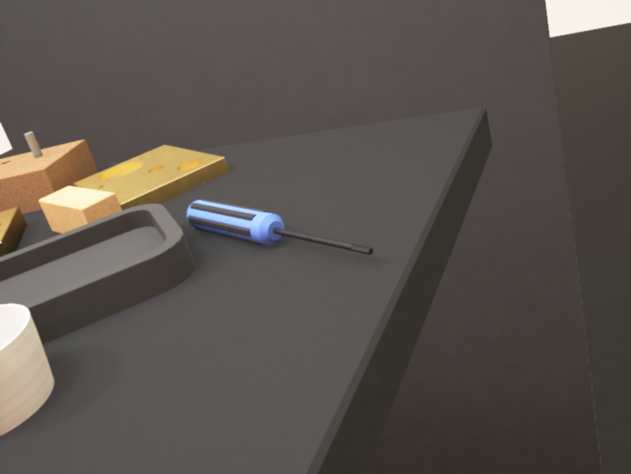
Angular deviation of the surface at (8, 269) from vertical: 0°
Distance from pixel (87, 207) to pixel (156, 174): 79 mm
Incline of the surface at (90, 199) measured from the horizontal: 2°
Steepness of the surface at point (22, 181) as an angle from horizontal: 90°
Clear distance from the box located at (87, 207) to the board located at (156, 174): 7 mm
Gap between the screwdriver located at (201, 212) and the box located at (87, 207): 58 mm
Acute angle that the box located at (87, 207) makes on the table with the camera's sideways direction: 44°
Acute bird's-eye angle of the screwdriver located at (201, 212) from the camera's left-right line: 47°
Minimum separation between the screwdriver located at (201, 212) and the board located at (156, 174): 69 mm
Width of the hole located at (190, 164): 19 mm
